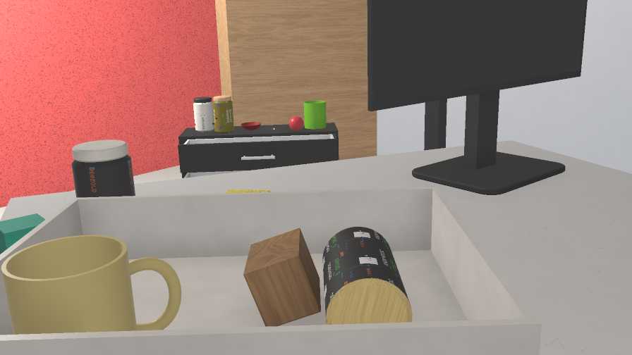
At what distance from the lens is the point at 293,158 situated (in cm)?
214.8

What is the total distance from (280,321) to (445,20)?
0.525 metres

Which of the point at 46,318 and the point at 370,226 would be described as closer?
the point at 46,318

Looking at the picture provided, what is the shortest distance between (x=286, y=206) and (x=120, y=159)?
0.229 meters

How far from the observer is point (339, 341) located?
359 millimetres

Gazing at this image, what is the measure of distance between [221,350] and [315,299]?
146mm

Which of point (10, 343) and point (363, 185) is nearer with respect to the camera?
point (10, 343)

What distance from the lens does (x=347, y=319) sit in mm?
443

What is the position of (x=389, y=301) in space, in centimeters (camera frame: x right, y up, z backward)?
(5.5, -9.3, -44.0)

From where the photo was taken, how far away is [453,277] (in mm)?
553

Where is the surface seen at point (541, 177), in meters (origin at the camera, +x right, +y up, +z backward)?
(0.355, -0.001, -0.924)

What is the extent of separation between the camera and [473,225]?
73.9 cm

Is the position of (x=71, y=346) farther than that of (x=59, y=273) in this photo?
No

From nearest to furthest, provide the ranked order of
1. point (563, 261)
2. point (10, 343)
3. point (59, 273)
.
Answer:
point (10, 343) < point (59, 273) < point (563, 261)

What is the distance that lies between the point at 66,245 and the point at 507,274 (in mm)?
418

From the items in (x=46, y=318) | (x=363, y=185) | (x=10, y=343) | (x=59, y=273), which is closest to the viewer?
(x=10, y=343)

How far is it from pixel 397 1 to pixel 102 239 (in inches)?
19.40

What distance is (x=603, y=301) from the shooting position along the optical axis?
53.9 cm

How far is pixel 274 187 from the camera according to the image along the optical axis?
93.1 centimetres

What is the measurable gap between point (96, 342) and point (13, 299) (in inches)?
3.39

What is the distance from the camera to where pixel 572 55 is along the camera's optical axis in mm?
1072

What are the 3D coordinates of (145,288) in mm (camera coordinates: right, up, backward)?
(-170, -111, -585)

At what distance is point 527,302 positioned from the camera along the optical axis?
1.773 feet
